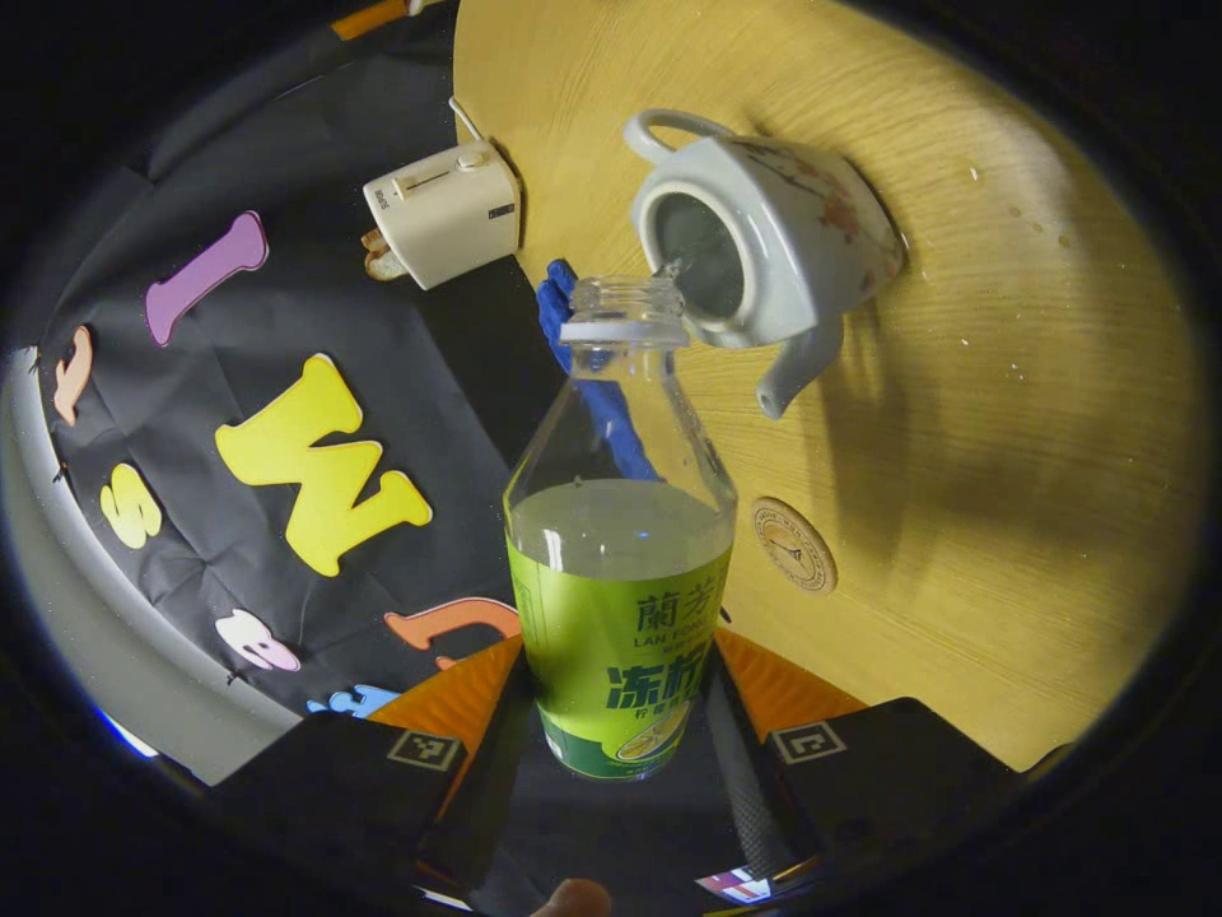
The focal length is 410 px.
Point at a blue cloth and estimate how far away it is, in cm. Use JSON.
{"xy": [602, 392], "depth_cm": 8.9}
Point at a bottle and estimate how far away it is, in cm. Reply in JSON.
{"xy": [619, 498], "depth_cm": 8.4}
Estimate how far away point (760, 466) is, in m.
0.293
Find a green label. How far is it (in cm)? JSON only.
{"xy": [614, 632], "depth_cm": 8.6}
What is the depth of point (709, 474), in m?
0.092
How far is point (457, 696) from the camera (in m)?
0.090
